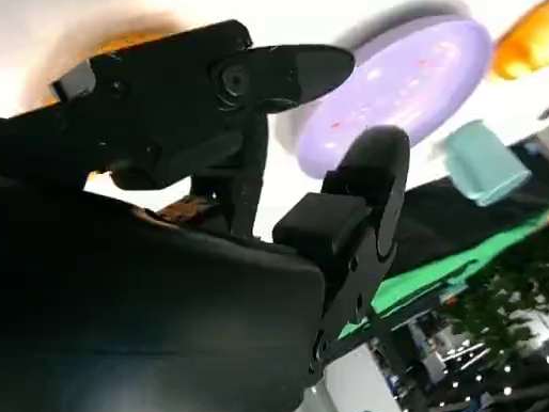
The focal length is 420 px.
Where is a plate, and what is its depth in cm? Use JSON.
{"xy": [403, 89], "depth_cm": 38.0}
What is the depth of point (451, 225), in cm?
103.7
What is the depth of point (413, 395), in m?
0.86
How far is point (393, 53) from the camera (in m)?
0.32
